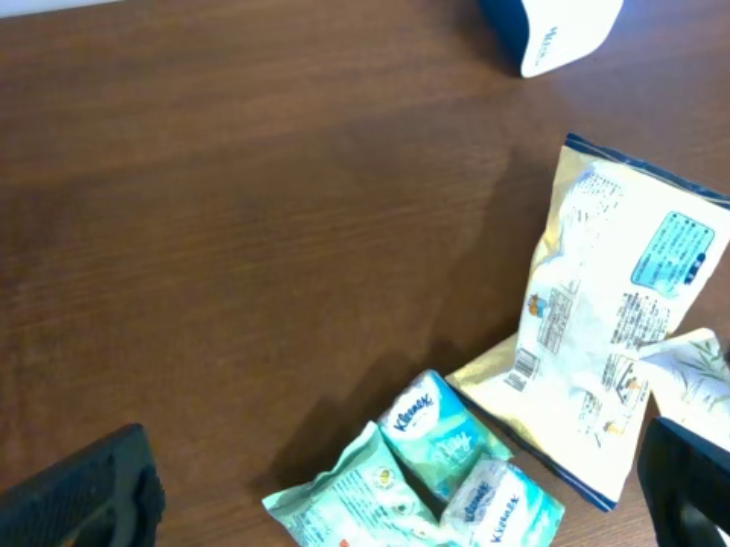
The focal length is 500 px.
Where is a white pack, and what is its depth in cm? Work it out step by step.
Position in the image: (639, 230)
Edge pixels: (529, 446), (657, 167)
Size in the image = sqrt((657 - 529)^2 + (446 - 167)^2) = 307 px
Physical size ≈ 20.4 cm
Depth = focal length * physical size / size in the image = 500 * 20.4 / 307 = 33.2 cm
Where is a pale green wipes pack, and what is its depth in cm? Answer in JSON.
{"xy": [356, 508], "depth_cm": 28.8}
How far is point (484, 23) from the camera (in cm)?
43.2
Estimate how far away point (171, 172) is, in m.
0.370
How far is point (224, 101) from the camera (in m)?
0.390
